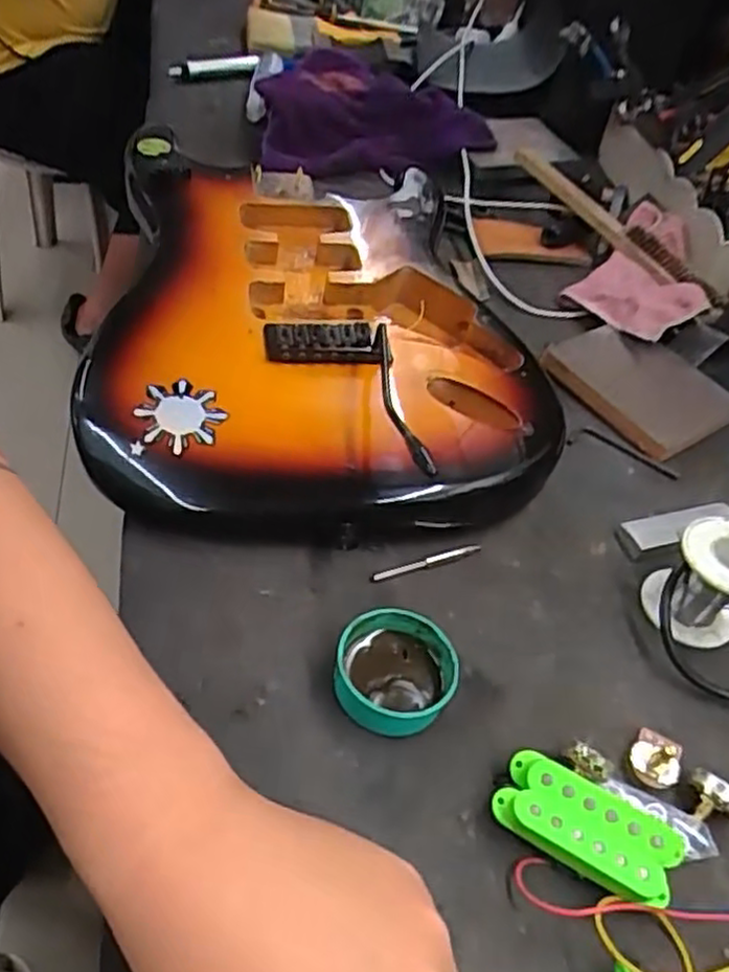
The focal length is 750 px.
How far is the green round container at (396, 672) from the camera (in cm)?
39.2
